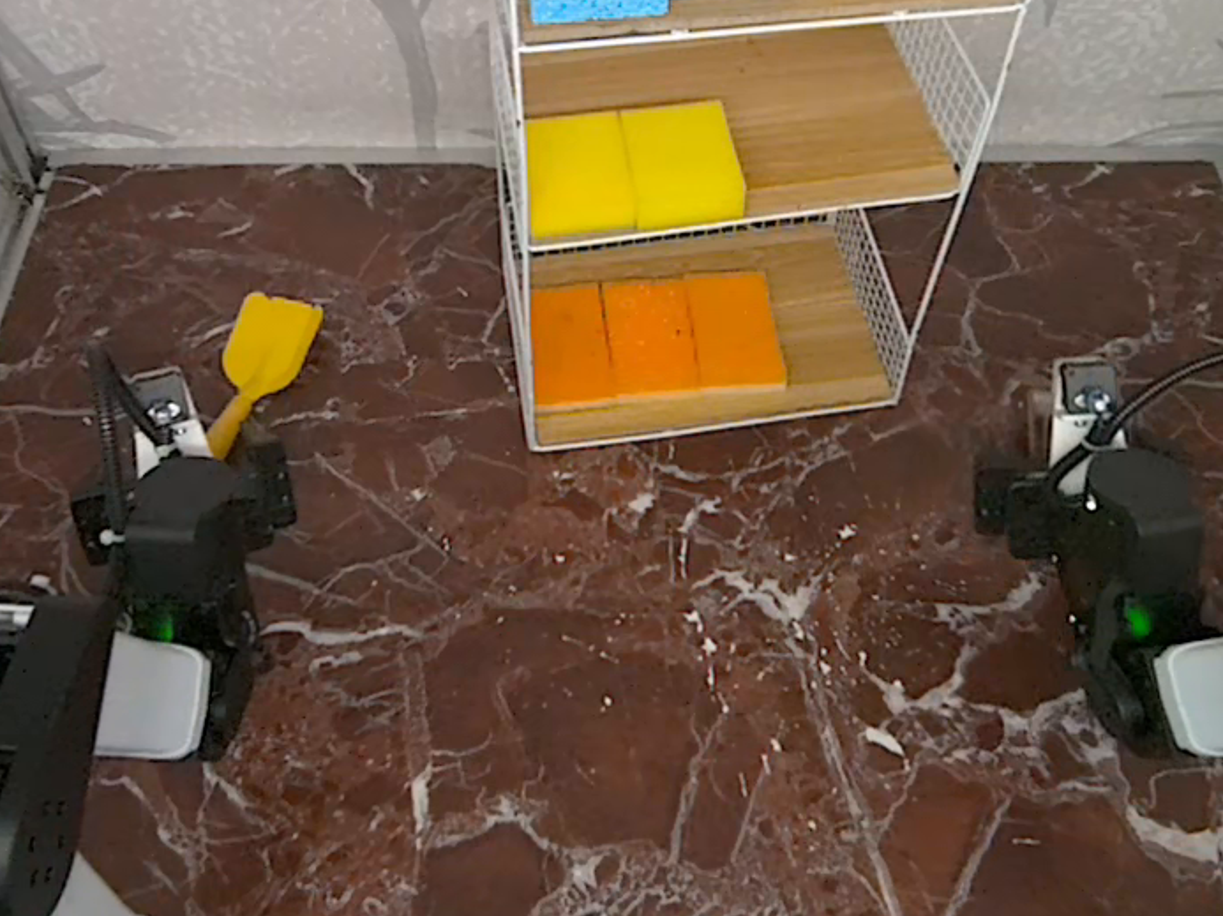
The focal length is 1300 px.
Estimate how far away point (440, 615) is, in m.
0.945
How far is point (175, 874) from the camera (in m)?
0.830
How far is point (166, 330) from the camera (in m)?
1.114
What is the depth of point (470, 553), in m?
0.974
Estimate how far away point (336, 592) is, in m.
0.957
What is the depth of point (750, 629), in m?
0.940
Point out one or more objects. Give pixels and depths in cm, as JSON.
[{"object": "beige orange scrub sponge", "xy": [590, 339], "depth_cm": 106.8}, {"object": "yellow toy shovel", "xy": [270, 345], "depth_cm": 109.2}]
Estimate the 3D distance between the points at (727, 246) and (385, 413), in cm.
34.0
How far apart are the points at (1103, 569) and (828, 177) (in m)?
0.300
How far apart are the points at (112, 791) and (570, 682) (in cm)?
31.5
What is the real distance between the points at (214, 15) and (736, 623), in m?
0.687
